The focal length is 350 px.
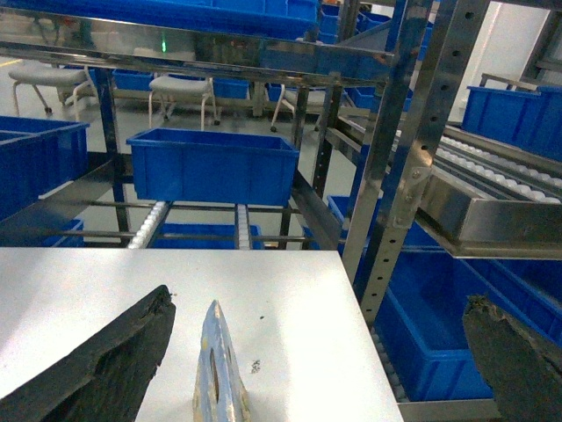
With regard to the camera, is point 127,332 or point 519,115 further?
point 519,115

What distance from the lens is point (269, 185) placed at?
3.408 ft

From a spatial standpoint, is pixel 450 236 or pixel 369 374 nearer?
pixel 369 374

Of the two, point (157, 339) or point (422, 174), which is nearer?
point (157, 339)

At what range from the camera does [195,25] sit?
450mm

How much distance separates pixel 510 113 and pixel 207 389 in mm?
1236

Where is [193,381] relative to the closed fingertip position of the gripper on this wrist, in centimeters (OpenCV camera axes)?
(-11.9, 16.6, 29.9)

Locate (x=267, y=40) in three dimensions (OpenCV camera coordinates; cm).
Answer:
(-2.8, -22.1, 43.5)

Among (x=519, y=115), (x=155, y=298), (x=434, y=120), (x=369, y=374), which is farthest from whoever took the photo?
(x=519, y=115)

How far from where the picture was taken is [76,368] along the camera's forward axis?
6.7 centimetres

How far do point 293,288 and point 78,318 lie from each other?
0.30m

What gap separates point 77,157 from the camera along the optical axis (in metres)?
1.17

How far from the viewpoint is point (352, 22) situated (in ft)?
3.38

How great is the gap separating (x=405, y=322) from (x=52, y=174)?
3.441ft

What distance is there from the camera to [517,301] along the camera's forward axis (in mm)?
1070

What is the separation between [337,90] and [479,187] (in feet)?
1.75

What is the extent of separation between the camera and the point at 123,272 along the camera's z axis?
1.785 ft

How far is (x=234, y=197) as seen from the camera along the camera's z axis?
1.04 metres

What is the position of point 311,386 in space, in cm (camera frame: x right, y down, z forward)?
(2.6, 20.0, 41.4)

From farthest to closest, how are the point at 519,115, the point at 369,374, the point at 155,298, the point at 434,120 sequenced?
1. the point at 519,115
2. the point at 434,120
3. the point at 369,374
4. the point at 155,298

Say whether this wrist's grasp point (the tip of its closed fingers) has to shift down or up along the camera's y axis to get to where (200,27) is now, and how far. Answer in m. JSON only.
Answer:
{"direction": "up", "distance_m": 0.270}

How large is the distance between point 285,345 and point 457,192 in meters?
0.35

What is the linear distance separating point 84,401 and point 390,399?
0.42 meters

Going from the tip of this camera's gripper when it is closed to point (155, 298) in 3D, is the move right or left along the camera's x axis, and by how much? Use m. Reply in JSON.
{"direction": "left", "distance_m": 0.043}

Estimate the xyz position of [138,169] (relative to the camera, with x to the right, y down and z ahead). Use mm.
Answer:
(-423, -136, 976)

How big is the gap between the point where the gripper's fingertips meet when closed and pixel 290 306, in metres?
0.44

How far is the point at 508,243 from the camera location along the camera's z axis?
1.875ft
